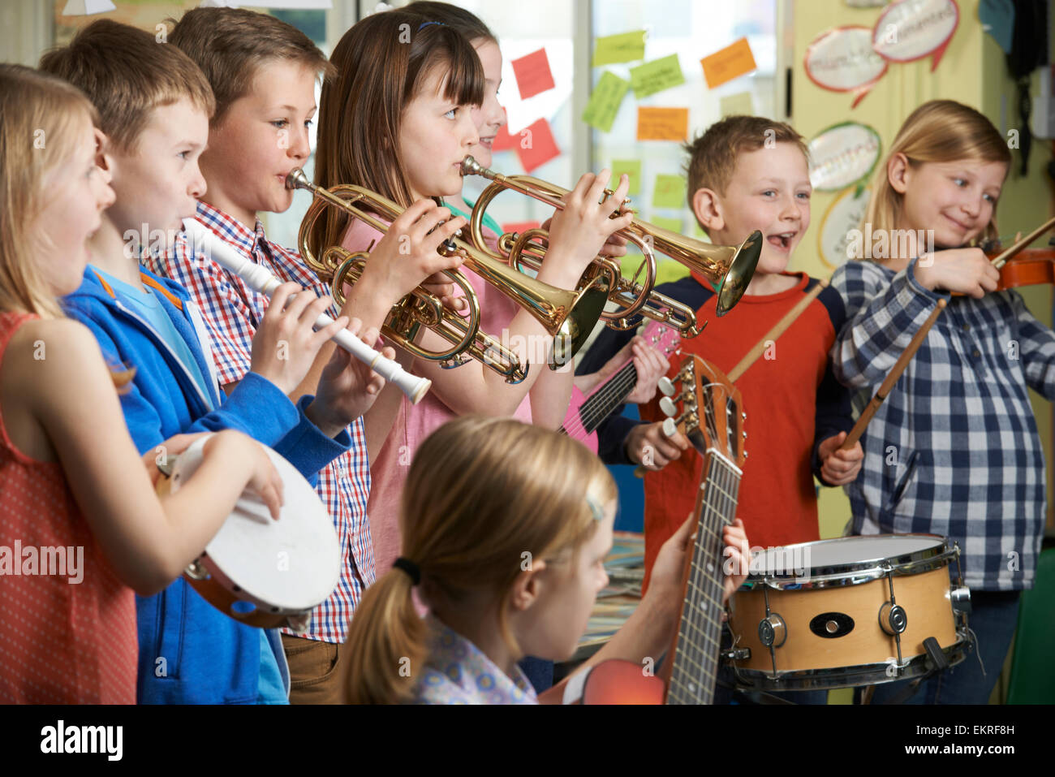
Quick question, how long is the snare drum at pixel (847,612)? 0.31 meters
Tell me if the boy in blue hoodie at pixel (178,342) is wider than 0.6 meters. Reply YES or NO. NO
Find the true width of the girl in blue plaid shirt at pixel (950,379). 0.32 meters
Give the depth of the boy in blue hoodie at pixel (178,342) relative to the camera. 1.80 meters
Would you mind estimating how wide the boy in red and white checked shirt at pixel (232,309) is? 0.38 meters
